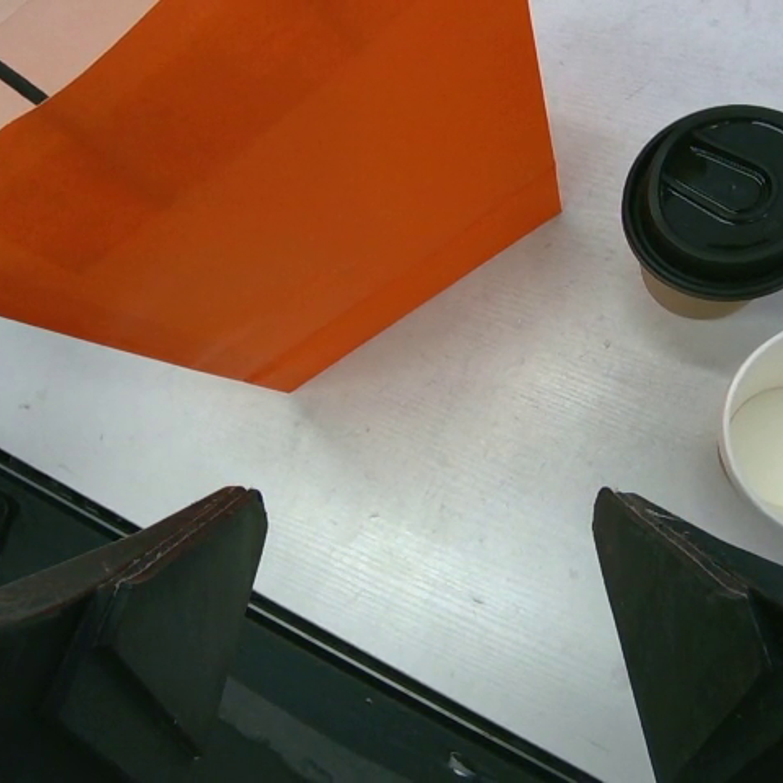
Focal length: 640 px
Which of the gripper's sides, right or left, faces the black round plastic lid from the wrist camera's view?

right

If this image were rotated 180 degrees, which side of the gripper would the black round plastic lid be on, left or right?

left

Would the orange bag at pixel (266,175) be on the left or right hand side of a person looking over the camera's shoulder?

left

